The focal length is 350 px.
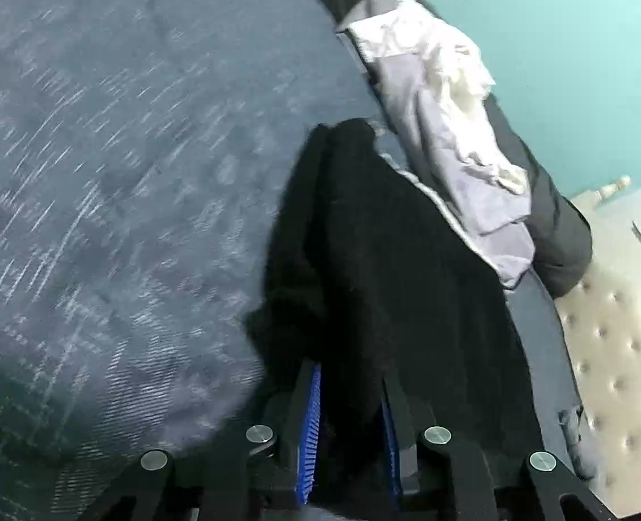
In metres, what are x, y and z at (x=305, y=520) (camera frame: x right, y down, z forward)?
(-0.009, 0.117, 0.126)

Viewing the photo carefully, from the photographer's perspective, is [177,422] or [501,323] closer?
[177,422]

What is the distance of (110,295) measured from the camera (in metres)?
0.109

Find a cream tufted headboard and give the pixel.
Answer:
[629, 341]

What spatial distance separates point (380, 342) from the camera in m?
0.137

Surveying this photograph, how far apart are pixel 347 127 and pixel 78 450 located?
258 millimetres

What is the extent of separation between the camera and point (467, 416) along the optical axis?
0.761 ft

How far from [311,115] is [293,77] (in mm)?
45

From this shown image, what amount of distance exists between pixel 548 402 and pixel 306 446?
2.435 ft

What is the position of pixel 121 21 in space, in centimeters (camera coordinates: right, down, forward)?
(-11.7, -13.7, 14.0)

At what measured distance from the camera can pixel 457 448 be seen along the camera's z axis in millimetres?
70

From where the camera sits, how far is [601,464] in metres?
0.491

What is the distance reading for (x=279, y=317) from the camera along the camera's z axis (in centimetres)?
16.3

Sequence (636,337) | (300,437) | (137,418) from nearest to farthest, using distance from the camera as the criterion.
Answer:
(300,437)
(137,418)
(636,337)

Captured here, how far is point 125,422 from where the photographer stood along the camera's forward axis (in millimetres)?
94

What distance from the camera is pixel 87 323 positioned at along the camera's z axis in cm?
9.8

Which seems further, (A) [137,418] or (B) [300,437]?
(A) [137,418]

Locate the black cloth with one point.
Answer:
(402, 284)

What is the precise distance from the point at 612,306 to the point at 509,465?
125.2cm
